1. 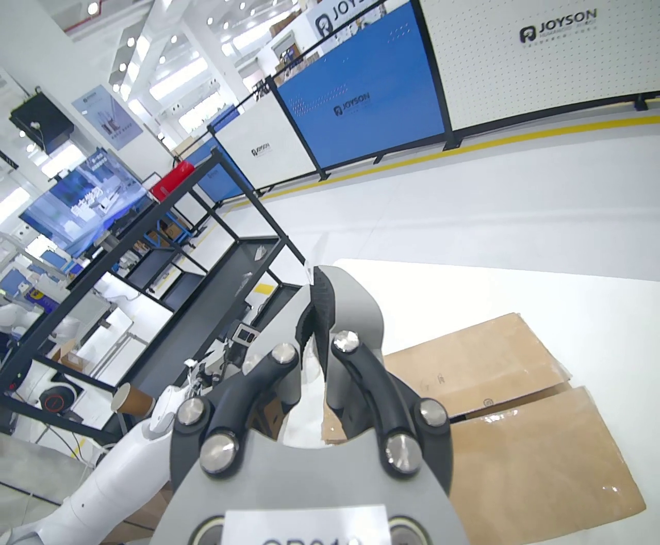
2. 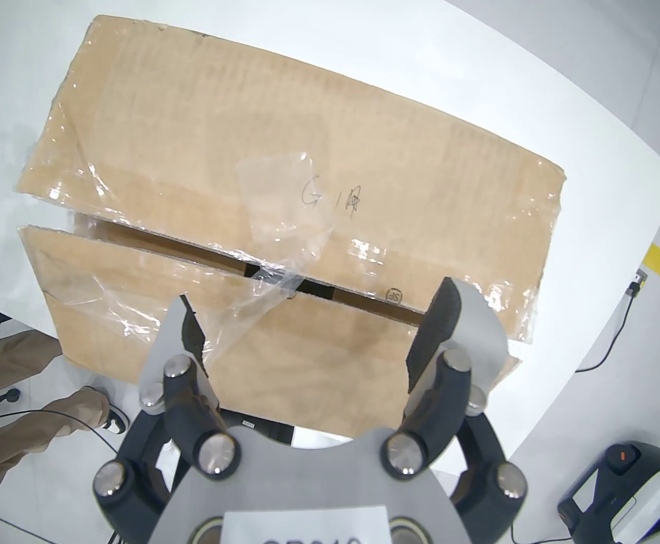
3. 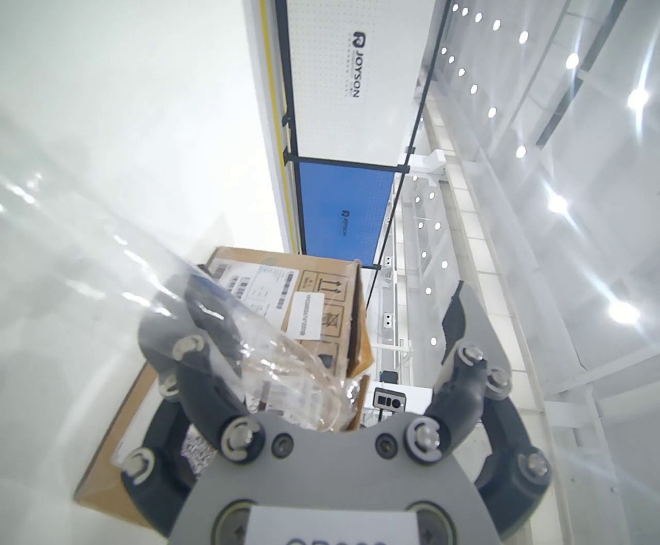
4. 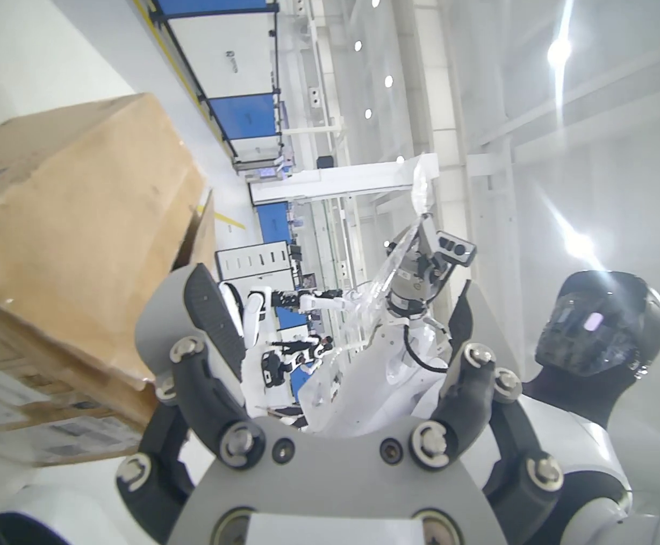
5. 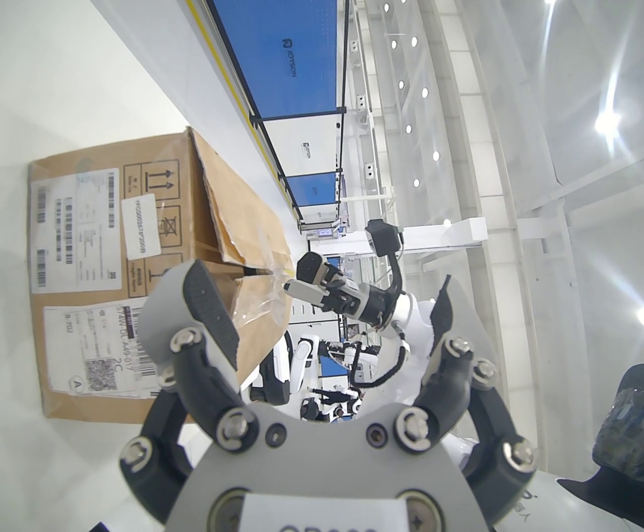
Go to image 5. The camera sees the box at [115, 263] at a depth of 0.184 meters.
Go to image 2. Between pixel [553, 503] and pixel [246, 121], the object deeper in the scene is pixel [553, 503].
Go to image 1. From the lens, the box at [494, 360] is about 0.308 meters away.
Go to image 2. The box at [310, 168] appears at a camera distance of 0.151 meters.
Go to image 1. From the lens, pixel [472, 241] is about 1.288 meters away.
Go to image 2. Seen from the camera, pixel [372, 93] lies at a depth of 0.148 meters.
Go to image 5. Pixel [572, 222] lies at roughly 3.750 meters from the camera.
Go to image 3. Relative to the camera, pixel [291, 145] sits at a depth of 2.216 meters.
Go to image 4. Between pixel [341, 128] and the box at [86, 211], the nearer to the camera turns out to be the box at [86, 211].
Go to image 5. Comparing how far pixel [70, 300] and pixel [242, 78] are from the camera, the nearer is pixel [70, 300].
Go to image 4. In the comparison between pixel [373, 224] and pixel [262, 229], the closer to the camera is pixel [262, 229].
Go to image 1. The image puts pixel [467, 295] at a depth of 0.560 meters.
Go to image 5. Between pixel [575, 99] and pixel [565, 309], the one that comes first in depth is pixel [575, 99].
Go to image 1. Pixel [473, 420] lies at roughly 0.285 meters from the camera.
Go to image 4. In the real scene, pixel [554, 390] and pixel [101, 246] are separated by 0.614 meters, point to point.
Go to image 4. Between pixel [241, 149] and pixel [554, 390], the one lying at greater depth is pixel [241, 149].
